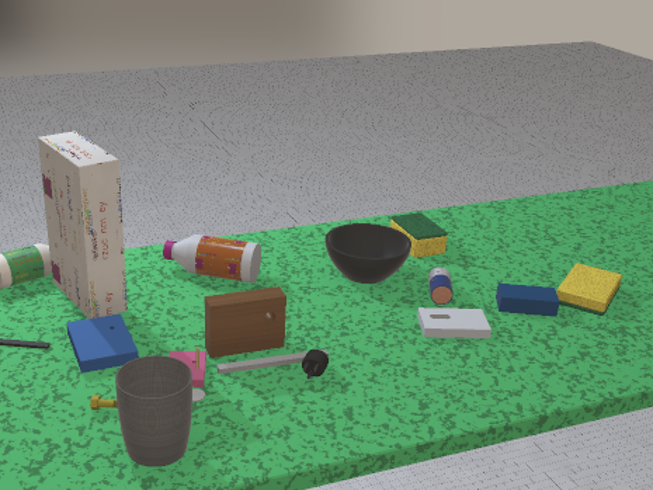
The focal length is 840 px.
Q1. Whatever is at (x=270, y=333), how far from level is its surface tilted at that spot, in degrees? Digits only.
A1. 90

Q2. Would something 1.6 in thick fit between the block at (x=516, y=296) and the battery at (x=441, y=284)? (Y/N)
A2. Y

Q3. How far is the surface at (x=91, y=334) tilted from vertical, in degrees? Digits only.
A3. 90

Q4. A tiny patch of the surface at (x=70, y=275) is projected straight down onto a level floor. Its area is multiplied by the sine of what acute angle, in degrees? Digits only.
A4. 0

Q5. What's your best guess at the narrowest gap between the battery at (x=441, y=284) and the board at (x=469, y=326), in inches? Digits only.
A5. 1.3

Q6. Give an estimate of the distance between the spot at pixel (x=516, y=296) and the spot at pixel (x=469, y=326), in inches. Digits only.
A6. 4.3

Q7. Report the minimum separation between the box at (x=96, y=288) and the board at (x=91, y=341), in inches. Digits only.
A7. 0.9

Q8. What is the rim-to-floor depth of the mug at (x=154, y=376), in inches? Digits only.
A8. 3.6

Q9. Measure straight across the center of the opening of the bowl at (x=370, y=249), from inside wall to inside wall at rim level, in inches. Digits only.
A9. 4.9

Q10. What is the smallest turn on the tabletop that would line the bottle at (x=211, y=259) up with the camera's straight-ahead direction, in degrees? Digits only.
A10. 79

